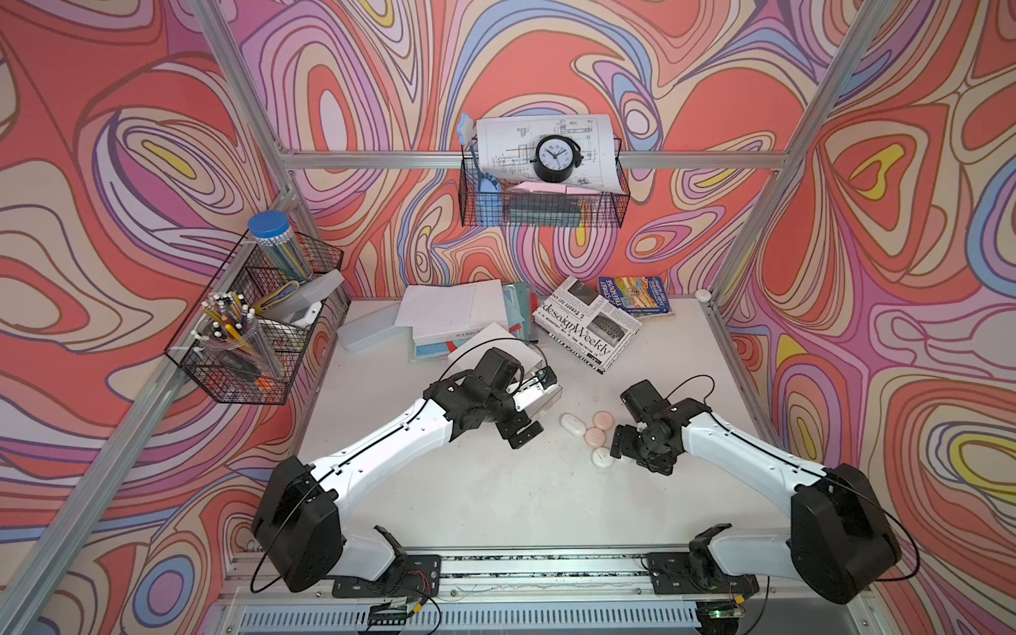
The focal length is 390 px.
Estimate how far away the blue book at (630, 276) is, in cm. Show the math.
True size ≈ 18.9 cm
Edge pixels: (600, 276), (661, 275)
Apparent size = √((661 - 600)² + (276 - 275)²) = 61 px
Depth = focal length × true size / apparent size = 390 × 18.9 / 61 = 120.8 cm
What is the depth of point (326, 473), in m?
0.437
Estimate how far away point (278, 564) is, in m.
0.425
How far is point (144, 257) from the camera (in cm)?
59.0
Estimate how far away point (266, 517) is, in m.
0.438
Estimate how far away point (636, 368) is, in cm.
106.4
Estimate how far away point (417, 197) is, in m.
1.011
